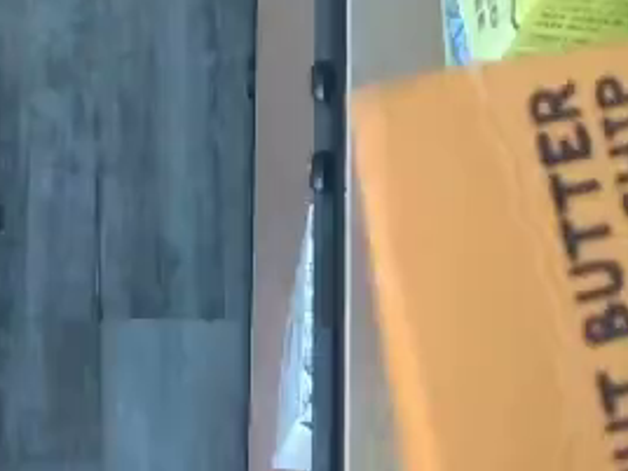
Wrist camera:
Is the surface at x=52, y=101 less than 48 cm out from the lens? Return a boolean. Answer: False
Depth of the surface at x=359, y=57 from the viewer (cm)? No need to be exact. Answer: 28 cm.
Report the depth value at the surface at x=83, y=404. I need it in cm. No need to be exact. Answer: 97 cm.
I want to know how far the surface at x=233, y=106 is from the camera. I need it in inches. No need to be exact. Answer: 41 in.
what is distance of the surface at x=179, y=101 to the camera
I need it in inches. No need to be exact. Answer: 41 in.
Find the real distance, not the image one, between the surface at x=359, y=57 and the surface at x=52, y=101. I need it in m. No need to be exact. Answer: 0.78 m.
